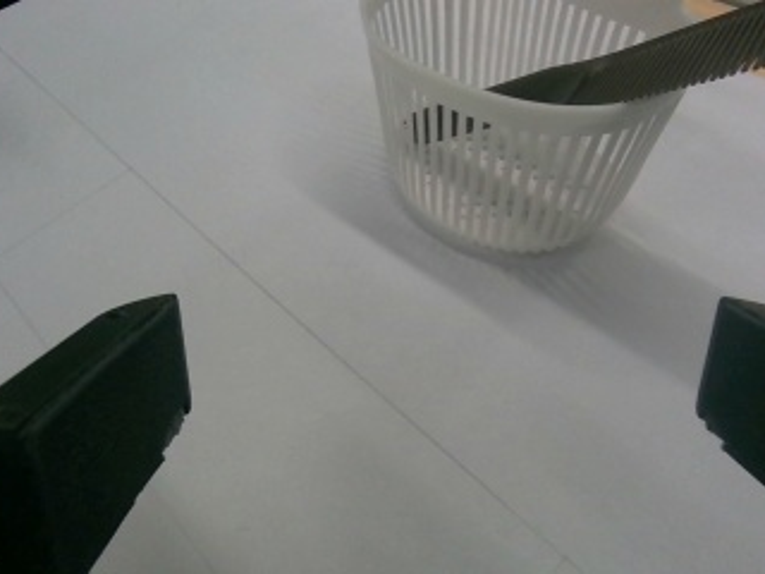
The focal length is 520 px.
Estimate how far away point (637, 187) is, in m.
0.28
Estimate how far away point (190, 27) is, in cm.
39.0
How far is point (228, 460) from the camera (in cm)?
21.4
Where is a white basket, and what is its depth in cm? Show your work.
Location: (512, 185)
Edges: (383, 126), (663, 126)
Size in pixels = 663 - 383 = 280 px
Actual size ~ 11.7 cm
Depth = focal length * actual size / size in pixels = 520 * 11.7 / 280 = 21.7 cm
